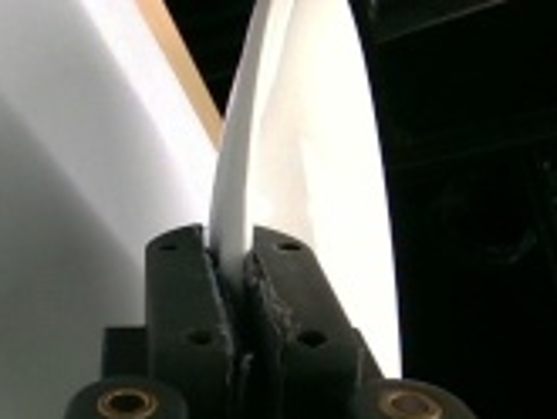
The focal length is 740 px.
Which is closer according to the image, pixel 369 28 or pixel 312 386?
pixel 312 386

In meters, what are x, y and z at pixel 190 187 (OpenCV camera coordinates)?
(-0.044, -0.011, 0.359)

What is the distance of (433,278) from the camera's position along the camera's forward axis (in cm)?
160.4

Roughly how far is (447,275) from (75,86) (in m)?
1.42

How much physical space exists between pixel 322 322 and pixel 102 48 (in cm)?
22.3

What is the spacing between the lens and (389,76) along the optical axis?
5.244ft

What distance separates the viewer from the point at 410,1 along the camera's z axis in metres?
1.76

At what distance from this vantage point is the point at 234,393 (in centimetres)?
8.6

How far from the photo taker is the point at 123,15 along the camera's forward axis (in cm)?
31.7

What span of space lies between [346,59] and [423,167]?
4.476ft

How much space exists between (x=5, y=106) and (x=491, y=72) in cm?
147.5

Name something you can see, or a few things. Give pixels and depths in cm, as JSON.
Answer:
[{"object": "plate", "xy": [305, 123], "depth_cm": 23.2}]

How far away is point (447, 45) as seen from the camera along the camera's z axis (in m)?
1.58

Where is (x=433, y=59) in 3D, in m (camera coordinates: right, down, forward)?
(0.308, -0.305, 1.585)

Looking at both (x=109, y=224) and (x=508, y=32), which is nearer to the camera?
(x=109, y=224)

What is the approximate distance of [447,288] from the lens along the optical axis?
62.84 inches

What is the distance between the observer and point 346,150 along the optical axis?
0.814 feet

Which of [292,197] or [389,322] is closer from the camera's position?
[292,197]
